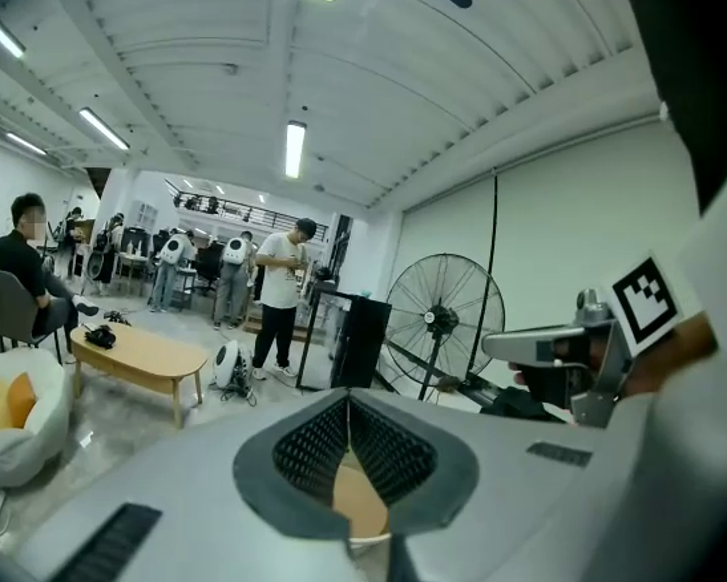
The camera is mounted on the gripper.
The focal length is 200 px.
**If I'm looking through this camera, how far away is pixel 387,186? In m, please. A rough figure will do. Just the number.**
3.26

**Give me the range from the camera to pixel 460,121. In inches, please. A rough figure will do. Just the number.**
62

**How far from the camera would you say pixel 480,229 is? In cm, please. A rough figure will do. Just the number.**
191

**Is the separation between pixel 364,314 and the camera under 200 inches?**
Yes

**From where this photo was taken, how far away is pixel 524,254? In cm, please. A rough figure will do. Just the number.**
146

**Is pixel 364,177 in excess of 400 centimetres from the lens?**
No

